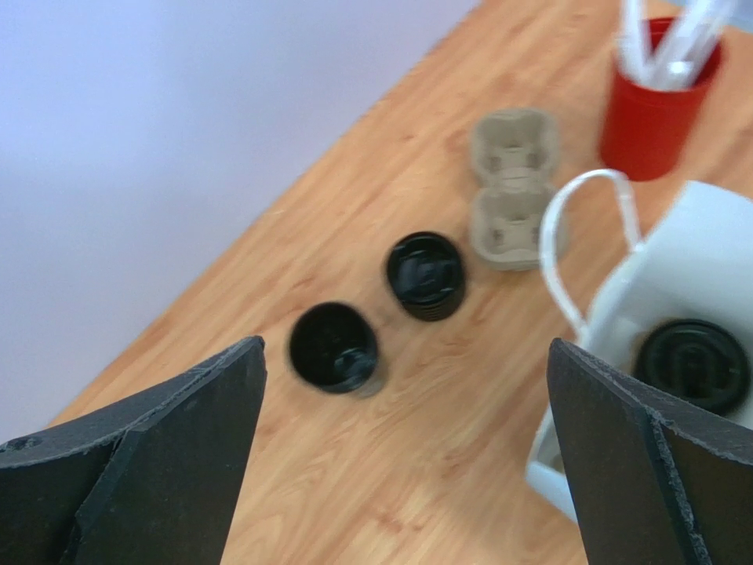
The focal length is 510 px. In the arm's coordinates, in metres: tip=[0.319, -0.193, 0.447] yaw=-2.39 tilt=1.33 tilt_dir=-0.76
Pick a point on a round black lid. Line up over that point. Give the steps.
Round black lid: pixel (427, 281)
Spot straight below the gripper: (502, 480)
Gap right in the image ≈ -0.067 m
Gap up in the image ≈ 0.206 m
Image right, in the arm's axes = (cos(yaw), sin(yaw)) = (cos(-2.39), sin(-2.39)) = (-0.731, -0.683)
Image up, in the arm's axes = (-sin(yaw), cos(yaw)) = (0.683, -0.731)
Move = gap right × image right + gap up × image up = -0.067 × (-0.731, -0.683) + 0.206 × (0.683, -0.731) = (0.190, -0.105) m
New position = tip + move = (0.319, -0.193) + (0.190, -0.105) = (0.509, -0.298) m
Distance to move = √(0.190² + (-0.105)²) = 0.217 m
Lined up before moving (within 0.02 m)? 0.217 ≥ 0.02, so no
